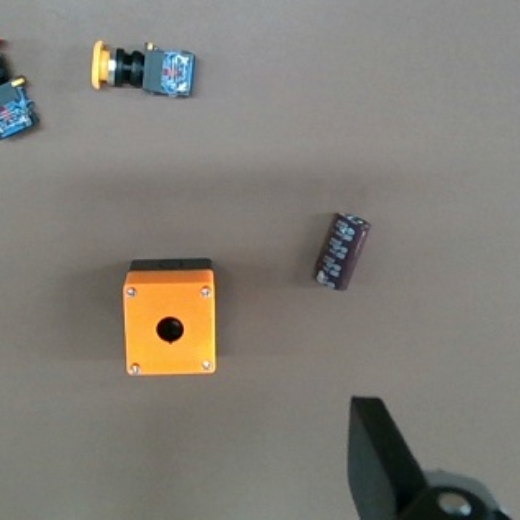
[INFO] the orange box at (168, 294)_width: 7.0 cm.
